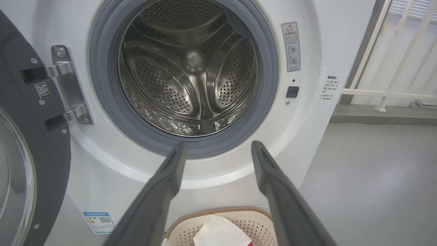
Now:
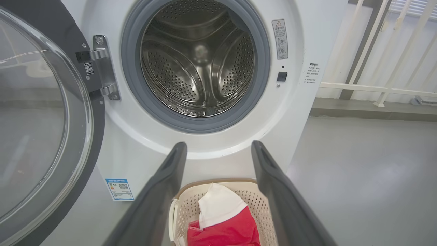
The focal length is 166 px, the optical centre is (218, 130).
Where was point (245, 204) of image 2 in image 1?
[249, 239]
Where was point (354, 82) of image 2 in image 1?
[355, 87]
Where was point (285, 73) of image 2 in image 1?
[296, 88]
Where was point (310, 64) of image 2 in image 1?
[328, 77]
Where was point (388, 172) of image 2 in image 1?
[396, 183]
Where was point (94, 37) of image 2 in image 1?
[53, 47]
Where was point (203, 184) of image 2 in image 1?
[198, 216]
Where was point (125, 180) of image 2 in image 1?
[106, 213]
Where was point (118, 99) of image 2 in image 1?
[89, 122]
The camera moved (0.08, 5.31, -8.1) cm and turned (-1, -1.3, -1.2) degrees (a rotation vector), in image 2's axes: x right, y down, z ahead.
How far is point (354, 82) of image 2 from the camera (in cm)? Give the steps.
Same point in image 1: (355, 87)
Lens distortion: small
Without the rotation = (355, 87) rotated by (1, 1.3, 1.2) degrees = (363, 86)
Shift in x = 363 - 354 = 9 px, too small to triangulate
Depth by eye: about 138.8 cm
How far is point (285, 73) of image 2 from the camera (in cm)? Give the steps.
Same point in image 1: (296, 88)
Lens distortion: small
Without the rotation = (296, 88) rotated by (1, 1.3, 1.2) degrees = (302, 86)
Shift in x = 302 - 285 = 17 px
Pixels from centre = 302 - 218 = 84 px
Depth = (focal length * move right - pixels from centre * move ahead) / shift = (166 * 0.08 - 84 * (-8.1)) / 17 = (13.28 - (-680.4)) / 17 = 693.68 / 17 = 40.8 cm
